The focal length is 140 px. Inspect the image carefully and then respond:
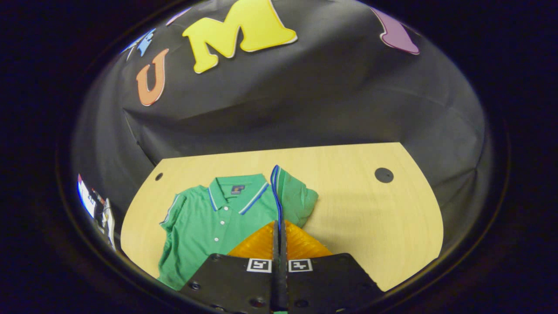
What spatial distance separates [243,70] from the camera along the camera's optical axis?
0.959ft

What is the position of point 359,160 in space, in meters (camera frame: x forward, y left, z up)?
(0.342, -0.219, 0.000)

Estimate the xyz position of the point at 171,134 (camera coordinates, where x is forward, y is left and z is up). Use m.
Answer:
(0.532, 0.552, 0.150)

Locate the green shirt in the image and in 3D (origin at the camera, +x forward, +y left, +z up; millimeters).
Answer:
(209, 222), at (262, 164, -161)

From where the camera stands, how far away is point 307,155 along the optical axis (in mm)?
400

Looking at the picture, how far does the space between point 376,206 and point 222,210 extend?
34.7 centimetres

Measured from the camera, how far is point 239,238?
0.226 metres

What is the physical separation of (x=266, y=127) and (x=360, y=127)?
299 millimetres

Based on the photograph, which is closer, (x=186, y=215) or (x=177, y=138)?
(x=186, y=215)

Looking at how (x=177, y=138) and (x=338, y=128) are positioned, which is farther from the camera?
(x=177, y=138)

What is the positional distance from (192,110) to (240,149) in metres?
0.265

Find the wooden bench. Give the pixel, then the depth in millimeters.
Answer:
(370, 218), 216 millimeters

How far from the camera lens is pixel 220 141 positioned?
52.7 cm

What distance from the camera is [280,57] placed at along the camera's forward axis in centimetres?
25.0

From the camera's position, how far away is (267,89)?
0.331m

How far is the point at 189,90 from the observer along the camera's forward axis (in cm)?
35.2

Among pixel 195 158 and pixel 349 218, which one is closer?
pixel 349 218

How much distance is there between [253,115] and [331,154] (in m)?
0.273

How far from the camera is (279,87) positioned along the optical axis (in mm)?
322
